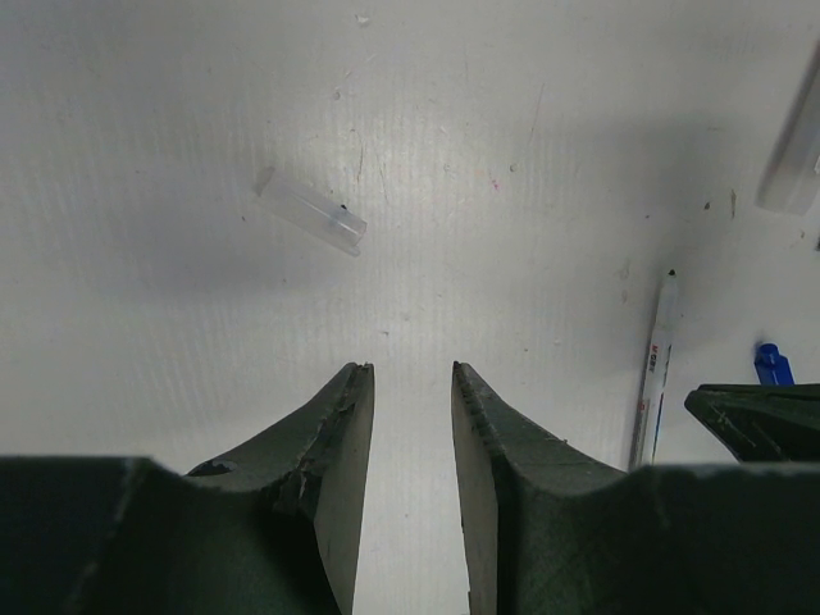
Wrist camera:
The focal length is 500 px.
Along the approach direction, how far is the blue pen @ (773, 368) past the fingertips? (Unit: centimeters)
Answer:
8.1 cm
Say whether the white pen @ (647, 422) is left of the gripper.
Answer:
No
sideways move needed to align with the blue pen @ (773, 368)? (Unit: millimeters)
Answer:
Right by 209 mm
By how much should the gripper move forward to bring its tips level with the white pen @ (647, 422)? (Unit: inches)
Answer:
2.1 in
